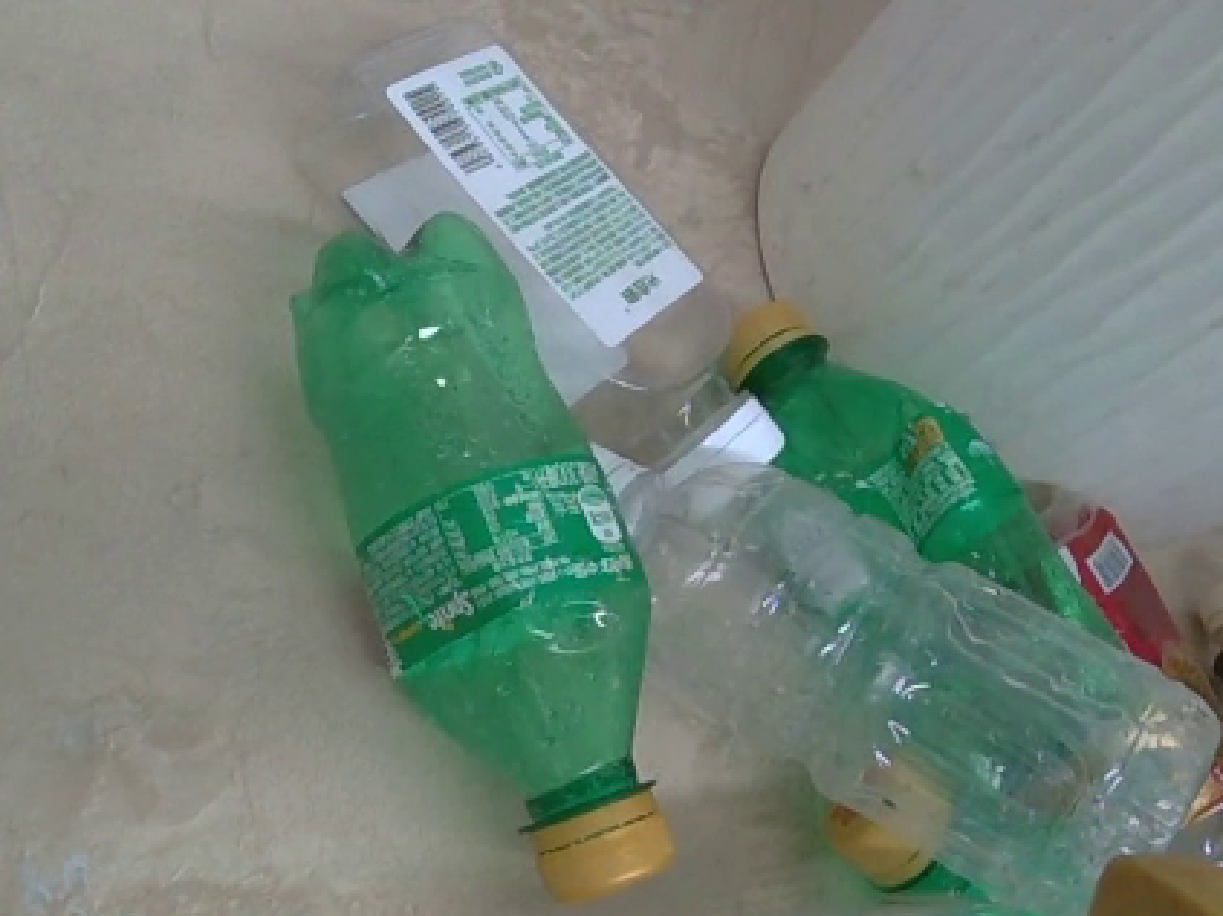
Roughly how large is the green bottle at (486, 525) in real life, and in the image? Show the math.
Physical size: about 15.2 cm
Edges: (399, 250), (603, 892)
Size in the image = sqrt((603 - 399)^2 + (892 - 250)^2) = 674 px
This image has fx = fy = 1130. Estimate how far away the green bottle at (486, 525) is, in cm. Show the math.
Depth = focal length * physical size / size in the image = 1130 * 15.2 / 674 = 25.5 cm
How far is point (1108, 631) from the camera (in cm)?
30.8
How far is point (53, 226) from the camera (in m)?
0.285
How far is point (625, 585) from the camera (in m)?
0.248
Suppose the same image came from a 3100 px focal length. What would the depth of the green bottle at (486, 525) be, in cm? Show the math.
Depth = focal length * physical size / size in the image = 3100 * 15.2 / 674 = 69.9 cm
